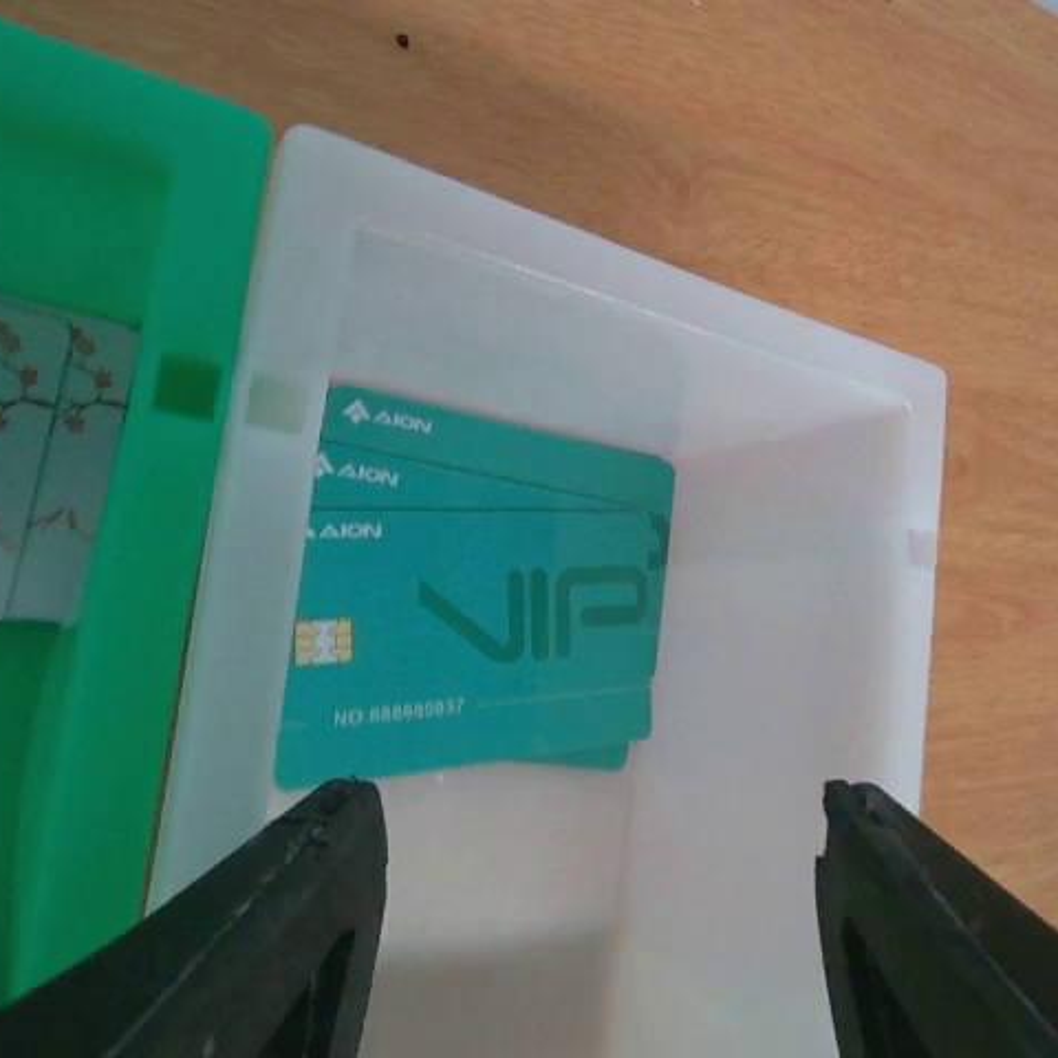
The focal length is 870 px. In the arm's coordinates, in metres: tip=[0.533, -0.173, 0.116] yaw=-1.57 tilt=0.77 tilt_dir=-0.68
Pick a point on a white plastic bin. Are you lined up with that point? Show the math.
White plastic bin: pixel (580, 913)
Spot straight below the gripper: (365, 733)
Offset right in the picture ≈ 0.054 m
Offset up in the picture ≈ -0.045 m
Picture right, in the arm's axes = (cos(yaw), sin(yaw)) = (cos(-1.57), sin(-1.57)) = (0.001, -1.000)
Picture up, in the arm's axes = (-sin(yaw), cos(yaw)) = (1.000, 0.001)
Move = offset right × picture right + offset up × picture up = 0.054 × (0.001, -1.000) + (-0.045) × (1.000, 0.001) = (-0.045, -0.054) m
New position = tip + move = (0.533, -0.173) + (-0.045, -0.054) = (0.488, -0.227) m
Length of the move = √((-0.045)² + (-0.054)²) = 0.070 m
Lined up (within 0.02 m)? 0.070 ≥ 0.02, so no
